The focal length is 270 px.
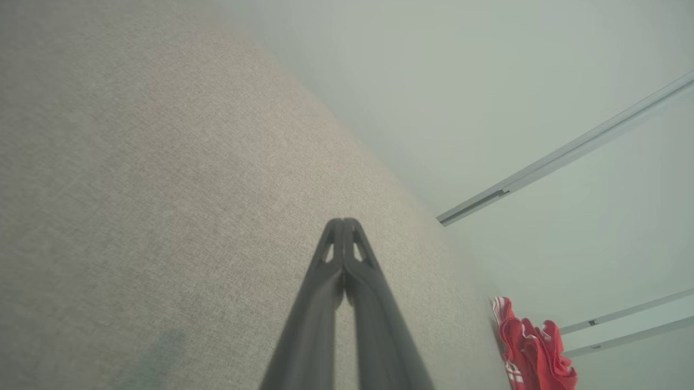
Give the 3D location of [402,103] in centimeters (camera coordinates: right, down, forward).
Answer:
(16.5, -27.2, 81.5)

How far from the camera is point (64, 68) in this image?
177 millimetres

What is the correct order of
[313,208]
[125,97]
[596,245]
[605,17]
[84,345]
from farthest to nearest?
[596,245] > [605,17] > [313,208] > [125,97] > [84,345]

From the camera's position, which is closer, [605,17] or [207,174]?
[207,174]

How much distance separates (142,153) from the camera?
0.611 feet

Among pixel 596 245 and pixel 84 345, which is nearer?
pixel 84 345

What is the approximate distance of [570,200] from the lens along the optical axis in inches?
36.35

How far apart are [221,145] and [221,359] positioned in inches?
6.64

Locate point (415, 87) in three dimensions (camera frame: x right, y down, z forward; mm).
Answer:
(196, -310, 786)

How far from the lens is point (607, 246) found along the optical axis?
1.000m

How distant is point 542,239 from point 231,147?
1.186 meters

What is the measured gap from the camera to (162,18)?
0.281 m

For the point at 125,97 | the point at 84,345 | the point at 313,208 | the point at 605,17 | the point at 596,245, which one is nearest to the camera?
the point at 84,345

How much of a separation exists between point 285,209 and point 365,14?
2.175 ft

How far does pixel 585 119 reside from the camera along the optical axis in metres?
0.772

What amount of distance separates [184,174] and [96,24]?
152 mm

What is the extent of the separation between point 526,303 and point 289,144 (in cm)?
142.2

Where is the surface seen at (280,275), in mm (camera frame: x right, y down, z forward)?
(-53, 65, 217)

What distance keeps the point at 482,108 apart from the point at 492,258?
25.61 inches

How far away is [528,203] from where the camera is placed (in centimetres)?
95.4

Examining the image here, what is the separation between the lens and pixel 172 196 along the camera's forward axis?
7.32 inches

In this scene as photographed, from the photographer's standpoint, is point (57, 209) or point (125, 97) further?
point (125, 97)

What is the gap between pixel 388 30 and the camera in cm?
71.8
